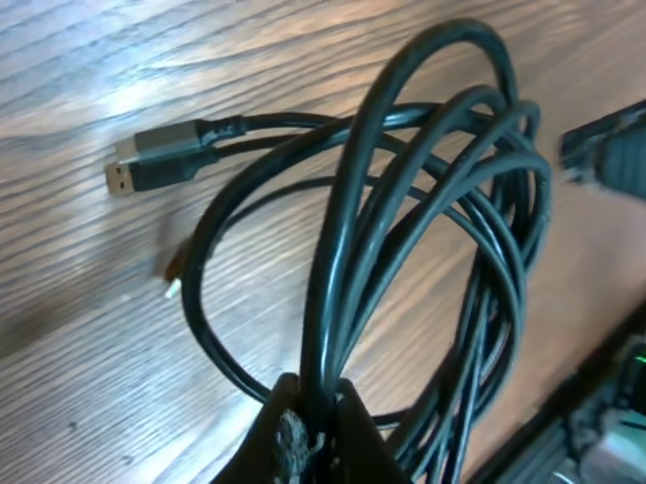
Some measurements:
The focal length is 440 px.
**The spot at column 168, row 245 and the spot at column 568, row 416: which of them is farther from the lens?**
spot at column 568, row 416

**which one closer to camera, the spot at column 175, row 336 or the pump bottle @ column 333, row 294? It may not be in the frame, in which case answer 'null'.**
null

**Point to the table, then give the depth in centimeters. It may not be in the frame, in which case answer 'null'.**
column 12, row 335, 17.4 centimetres

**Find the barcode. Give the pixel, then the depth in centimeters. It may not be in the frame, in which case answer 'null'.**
null

